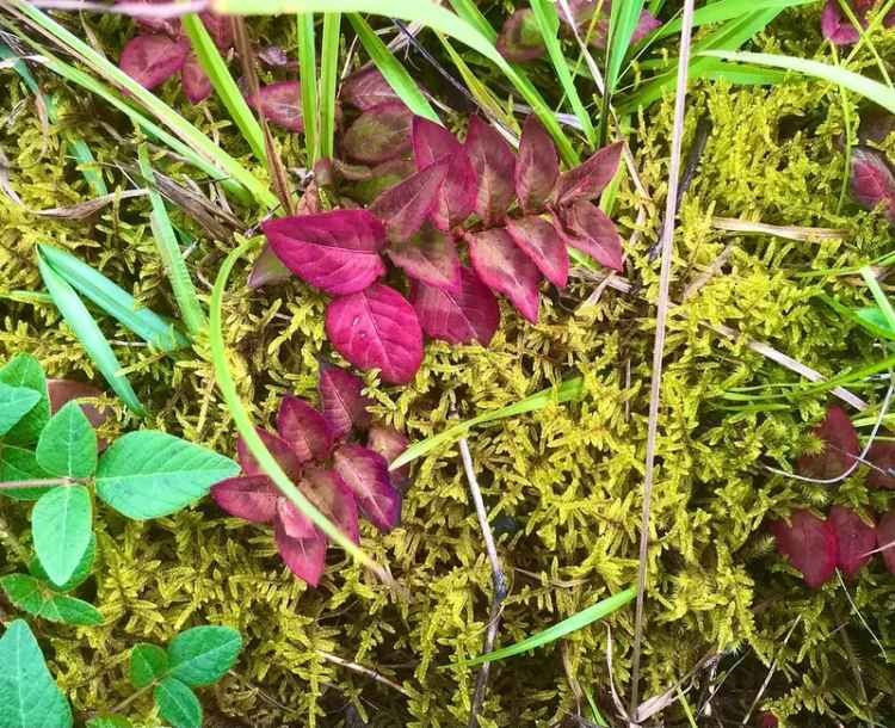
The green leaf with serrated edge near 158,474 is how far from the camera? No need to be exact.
It's roughly 279 mm from the lens.
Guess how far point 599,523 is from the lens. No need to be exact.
Roughly 310 mm from the viewpoint.
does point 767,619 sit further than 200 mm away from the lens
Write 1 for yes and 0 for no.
1
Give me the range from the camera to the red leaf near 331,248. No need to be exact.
That's 279 mm.
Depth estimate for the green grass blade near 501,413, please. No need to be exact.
I'd estimate 302 mm.
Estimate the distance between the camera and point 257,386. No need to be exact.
Its depth is about 316 mm.
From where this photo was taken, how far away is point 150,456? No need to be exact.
About 281 mm from the camera.
